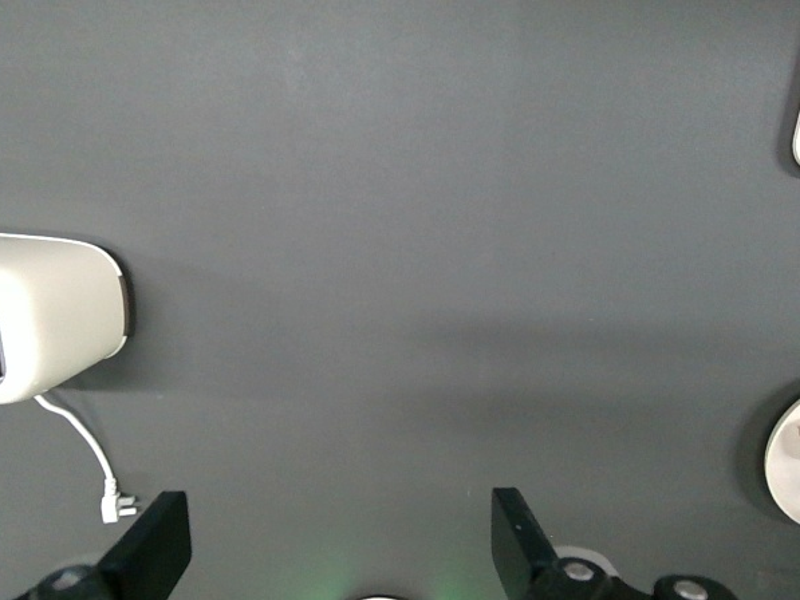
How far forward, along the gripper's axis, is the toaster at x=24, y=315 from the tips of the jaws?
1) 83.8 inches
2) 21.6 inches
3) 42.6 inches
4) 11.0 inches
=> 4
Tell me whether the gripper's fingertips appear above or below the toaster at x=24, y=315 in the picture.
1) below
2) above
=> 1
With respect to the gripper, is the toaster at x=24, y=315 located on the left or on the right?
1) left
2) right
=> 1
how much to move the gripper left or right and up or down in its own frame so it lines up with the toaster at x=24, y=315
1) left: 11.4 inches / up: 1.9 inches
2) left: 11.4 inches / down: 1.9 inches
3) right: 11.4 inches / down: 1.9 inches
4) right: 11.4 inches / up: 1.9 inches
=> 1
